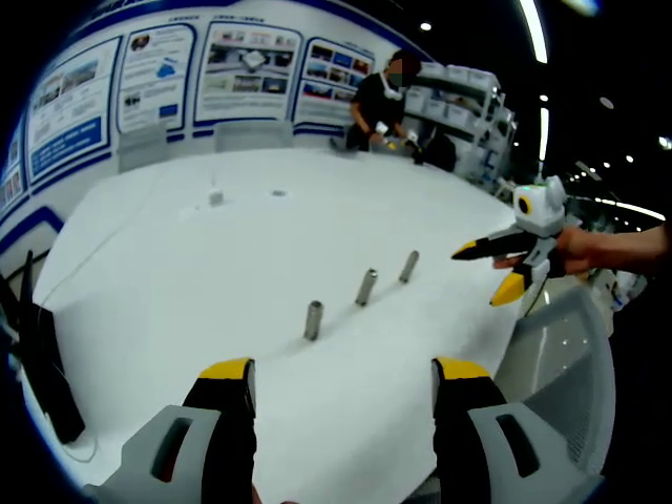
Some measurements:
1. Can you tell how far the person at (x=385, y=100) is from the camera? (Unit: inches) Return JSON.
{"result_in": 50.3}
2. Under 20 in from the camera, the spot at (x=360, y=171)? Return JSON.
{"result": false}
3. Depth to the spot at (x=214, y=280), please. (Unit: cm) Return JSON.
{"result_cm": 27.8}
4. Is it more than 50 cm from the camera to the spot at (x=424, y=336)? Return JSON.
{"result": false}
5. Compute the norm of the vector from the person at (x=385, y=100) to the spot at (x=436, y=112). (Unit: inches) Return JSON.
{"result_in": 52.1}
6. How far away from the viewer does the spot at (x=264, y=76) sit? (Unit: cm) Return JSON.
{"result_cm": 148.7}
